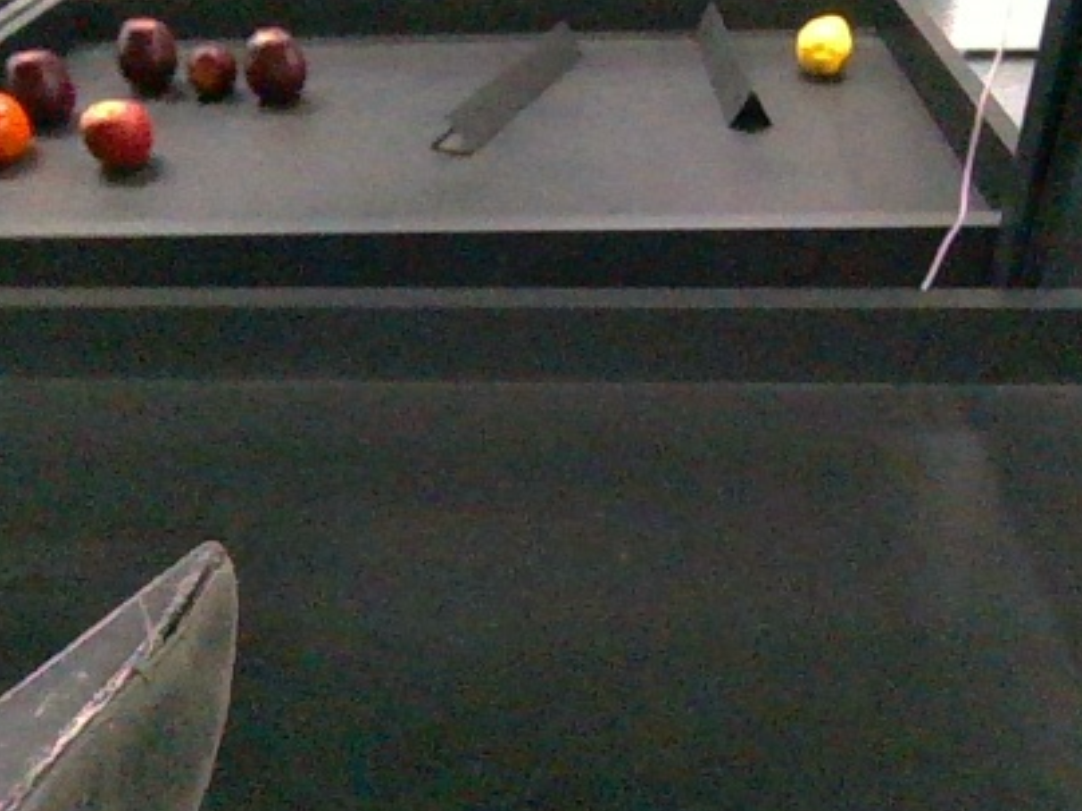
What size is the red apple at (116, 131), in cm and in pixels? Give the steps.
Physical span ≈ 6.9 cm
Edges: (116, 100), (116, 169)
Apparent span = 169 - 100 = 69 px
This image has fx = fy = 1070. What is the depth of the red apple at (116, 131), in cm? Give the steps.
Distance from the camera = focal length * physical span / apparent span = 1070 * 6.9 / 69 = 107.0 cm
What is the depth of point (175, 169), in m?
1.079
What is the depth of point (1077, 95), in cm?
71.0
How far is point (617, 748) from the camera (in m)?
0.525
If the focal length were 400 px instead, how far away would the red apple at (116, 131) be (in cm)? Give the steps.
Distance from the camera = focal length * physical span / apparent span = 400 * 6.9 / 69 = 40.0 cm
